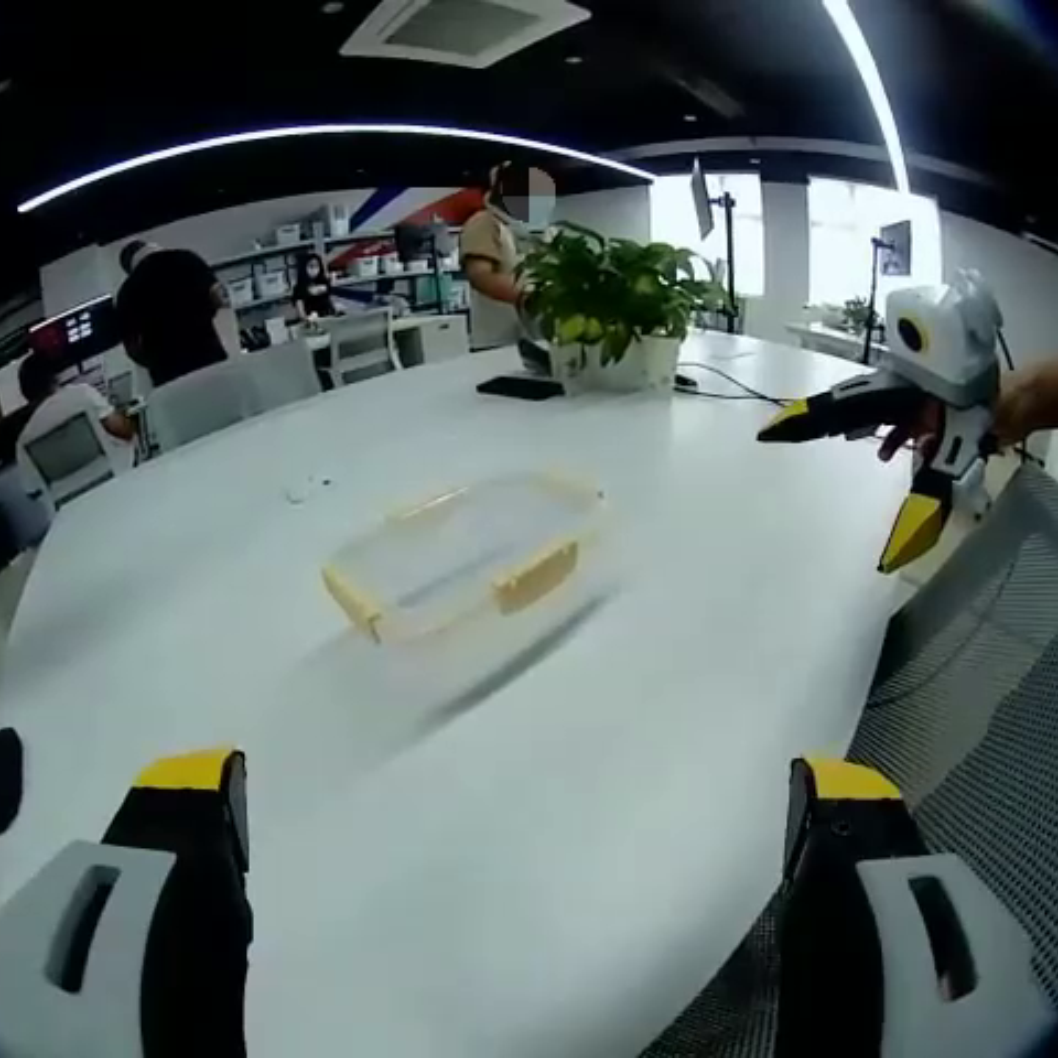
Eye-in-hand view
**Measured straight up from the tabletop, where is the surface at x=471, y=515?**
approx. 5 cm

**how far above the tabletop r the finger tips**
approx. 11 cm

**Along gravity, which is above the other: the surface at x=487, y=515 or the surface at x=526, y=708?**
the surface at x=487, y=515

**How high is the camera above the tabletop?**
approx. 22 cm

